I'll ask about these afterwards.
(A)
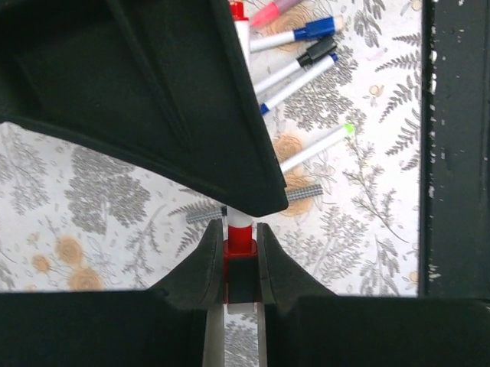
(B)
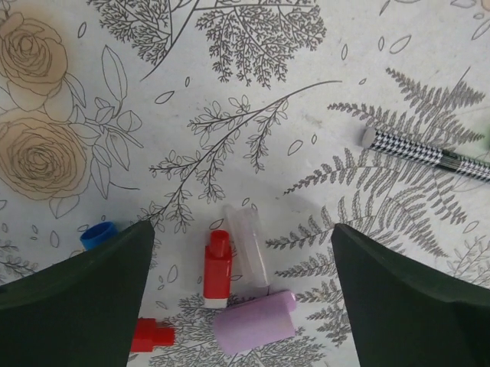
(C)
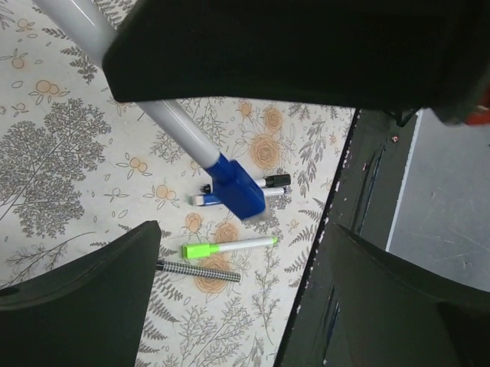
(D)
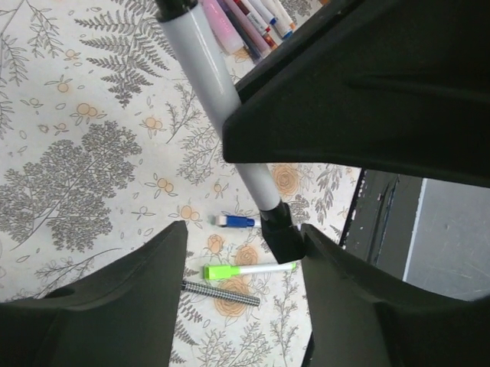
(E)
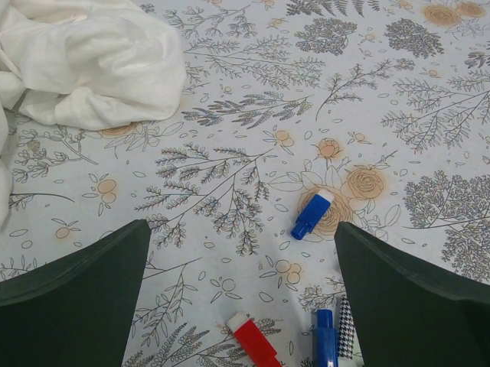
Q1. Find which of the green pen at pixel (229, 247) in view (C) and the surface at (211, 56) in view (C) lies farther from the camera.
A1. the green pen at pixel (229, 247) in view (C)

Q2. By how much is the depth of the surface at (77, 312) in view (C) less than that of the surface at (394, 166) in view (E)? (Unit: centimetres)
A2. 18 cm

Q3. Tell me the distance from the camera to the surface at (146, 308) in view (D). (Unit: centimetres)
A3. around 9 cm

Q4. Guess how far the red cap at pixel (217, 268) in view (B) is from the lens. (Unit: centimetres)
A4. around 15 cm

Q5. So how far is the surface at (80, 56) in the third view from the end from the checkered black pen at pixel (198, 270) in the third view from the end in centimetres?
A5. around 22 cm

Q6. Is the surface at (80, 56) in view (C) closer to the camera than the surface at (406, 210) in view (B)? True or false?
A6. false

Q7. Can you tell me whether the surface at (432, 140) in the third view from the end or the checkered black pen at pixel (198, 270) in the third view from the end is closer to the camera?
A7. the checkered black pen at pixel (198, 270) in the third view from the end

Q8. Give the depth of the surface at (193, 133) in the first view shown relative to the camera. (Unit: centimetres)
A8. around 10 cm

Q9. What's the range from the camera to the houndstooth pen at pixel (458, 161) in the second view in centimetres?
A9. around 15 cm

